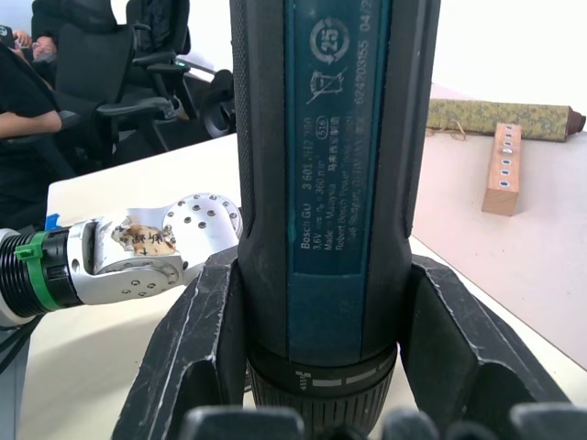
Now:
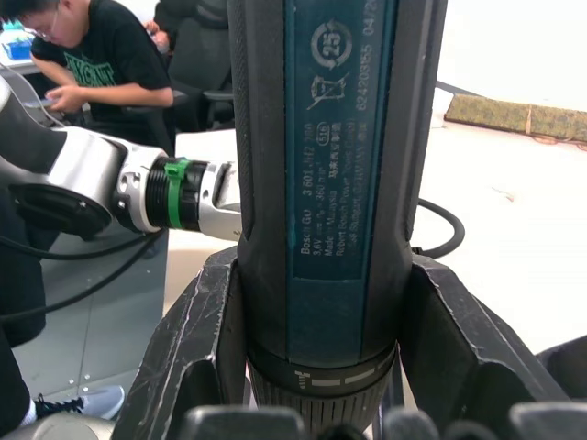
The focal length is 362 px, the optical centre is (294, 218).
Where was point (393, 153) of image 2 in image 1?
on the gripper
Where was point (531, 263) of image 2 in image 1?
hidden
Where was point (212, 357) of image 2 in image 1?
on the gripper
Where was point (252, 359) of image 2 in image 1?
on the gripper
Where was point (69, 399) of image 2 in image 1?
out of view
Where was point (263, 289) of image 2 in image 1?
on the gripper
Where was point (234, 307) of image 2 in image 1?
on the gripper
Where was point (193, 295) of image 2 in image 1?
on the gripper
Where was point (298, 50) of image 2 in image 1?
moved
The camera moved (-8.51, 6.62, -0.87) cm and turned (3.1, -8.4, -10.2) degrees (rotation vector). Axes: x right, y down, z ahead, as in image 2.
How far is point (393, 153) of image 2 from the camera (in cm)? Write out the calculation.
Match in image 1: it moves with the camera, so can't triangulate
Depth by eye ~ 5.9 cm
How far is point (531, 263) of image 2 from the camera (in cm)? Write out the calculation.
Match in image 1: hidden, so can't triangulate
Depth by eye ~ 32.3 cm
